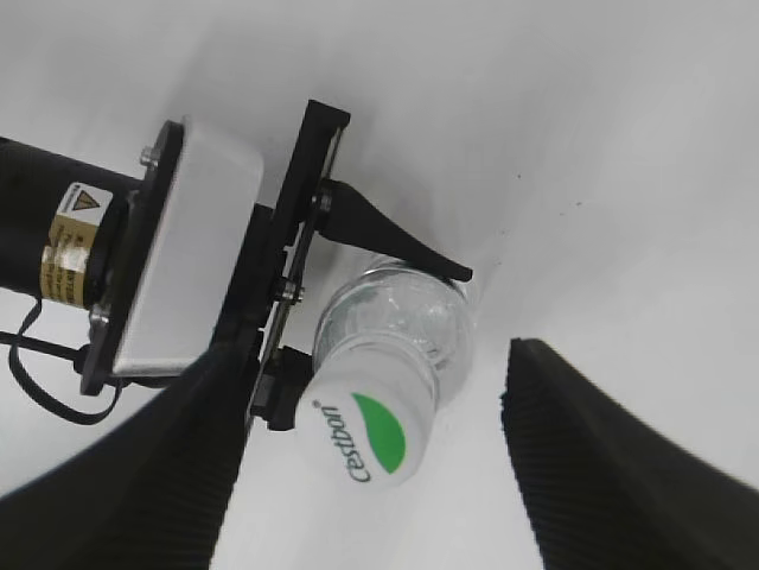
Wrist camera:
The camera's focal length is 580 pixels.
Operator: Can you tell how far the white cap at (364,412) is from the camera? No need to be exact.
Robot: about 13cm
